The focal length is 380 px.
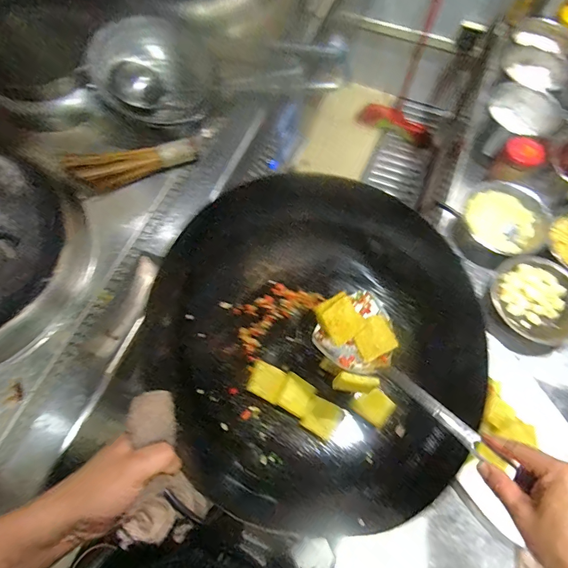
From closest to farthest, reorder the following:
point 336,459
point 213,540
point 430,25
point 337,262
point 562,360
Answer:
point 213,540, point 336,459, point 337,262, point 562,360, point 430,25

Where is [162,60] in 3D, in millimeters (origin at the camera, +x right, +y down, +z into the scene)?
(-295, -542, 960)

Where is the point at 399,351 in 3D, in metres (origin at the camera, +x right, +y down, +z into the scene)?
(0.175, 0.103, 0.569)

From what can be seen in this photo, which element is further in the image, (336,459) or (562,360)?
(562,360)

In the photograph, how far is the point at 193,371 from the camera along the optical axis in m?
0.482

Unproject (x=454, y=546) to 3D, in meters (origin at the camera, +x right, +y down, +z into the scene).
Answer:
(0.266, 0.409, 0.570)

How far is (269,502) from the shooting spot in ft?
1.454

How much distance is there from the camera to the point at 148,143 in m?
0.927

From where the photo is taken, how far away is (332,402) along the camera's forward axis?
539 mm

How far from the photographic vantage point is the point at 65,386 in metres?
0.688

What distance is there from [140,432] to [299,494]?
22.1 centimetres

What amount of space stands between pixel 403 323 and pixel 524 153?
47.2cm

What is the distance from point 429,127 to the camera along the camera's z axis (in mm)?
1762

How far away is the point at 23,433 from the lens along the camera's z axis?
2.177 feet

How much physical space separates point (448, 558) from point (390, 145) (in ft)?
5.288

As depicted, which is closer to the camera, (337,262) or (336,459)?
(336,459)

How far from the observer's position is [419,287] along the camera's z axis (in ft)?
1.844

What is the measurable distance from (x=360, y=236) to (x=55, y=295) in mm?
591

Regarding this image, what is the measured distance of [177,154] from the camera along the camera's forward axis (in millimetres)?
879

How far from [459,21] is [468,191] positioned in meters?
1.205

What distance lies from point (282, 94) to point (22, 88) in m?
0.550

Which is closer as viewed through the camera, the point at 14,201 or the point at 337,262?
the point at 337,262

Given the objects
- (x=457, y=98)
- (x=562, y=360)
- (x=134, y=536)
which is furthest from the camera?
(x=457, y=98)
